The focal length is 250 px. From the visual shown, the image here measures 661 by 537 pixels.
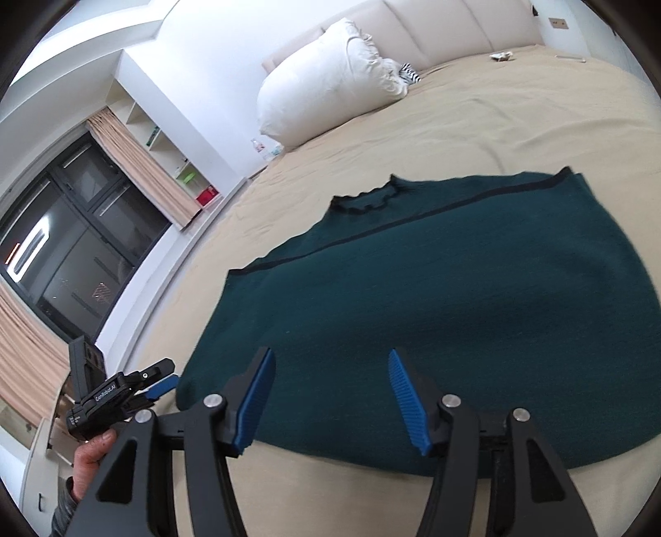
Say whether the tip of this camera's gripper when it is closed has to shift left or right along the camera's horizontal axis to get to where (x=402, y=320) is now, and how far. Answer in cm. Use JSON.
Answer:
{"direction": "right", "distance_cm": 5.0}

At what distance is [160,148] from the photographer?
1.669m

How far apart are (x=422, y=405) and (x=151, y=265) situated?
8.014ft

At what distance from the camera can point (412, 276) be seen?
0.632ft

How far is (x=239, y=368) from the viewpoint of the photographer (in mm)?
239

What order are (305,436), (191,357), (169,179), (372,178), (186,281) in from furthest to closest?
(169,179) → (186,281) → (372,178) → (191,357) → (305,436)

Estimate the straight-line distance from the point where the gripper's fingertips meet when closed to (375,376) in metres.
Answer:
0.052

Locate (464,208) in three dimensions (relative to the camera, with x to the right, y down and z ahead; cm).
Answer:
(12.3, -7.4, 20.4)

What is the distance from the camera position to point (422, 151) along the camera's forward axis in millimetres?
364

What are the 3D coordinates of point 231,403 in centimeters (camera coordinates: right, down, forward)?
(-3.5, 4.0, 7.6)

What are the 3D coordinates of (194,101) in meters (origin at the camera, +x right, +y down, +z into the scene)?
(-1.052, -1.432, 1.341)

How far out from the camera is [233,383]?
89 millimetres

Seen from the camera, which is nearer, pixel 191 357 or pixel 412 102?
pixel 191 357

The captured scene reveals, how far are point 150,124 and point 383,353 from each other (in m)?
2.618

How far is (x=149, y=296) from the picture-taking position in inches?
58.76

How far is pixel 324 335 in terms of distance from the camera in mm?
213

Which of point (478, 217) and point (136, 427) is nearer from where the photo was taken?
point (136, 427)

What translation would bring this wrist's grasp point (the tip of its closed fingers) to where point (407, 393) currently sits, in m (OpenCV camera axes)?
(0.026, 0.001, -0.047)

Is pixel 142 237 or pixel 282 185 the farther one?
pixel 142 237

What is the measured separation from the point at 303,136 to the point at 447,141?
805mm

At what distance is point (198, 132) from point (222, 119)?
246mm

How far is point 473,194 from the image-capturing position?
8.32 inches

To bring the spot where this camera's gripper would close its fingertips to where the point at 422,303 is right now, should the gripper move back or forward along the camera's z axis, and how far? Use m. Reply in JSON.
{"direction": "forward", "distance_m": 0.043}

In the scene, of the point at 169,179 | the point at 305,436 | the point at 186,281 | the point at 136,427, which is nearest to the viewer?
the point at 136,427

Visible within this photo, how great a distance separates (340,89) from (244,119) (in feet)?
4.099

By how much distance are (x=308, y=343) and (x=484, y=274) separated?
0.153 m

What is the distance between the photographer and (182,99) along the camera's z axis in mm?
1271
